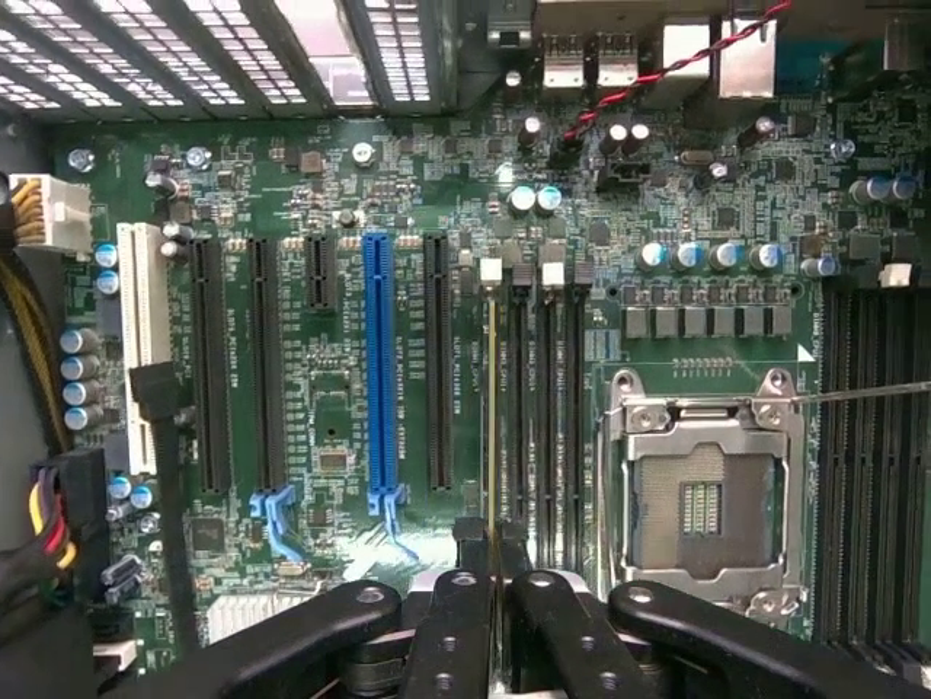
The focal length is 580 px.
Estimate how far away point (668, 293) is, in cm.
20.7
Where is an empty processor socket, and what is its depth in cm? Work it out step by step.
Pixel: (706, 503)
Opposite edges: (604, 496), (802, 496)
Apparent size = 802 − 604 = 198 px
Real size ≈ 7.4 cm
Depth = focal length × real size / apparent size = 580 × 7.4 / 198 = 21.7 cm
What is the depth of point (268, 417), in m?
0.205
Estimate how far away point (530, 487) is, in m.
0.210
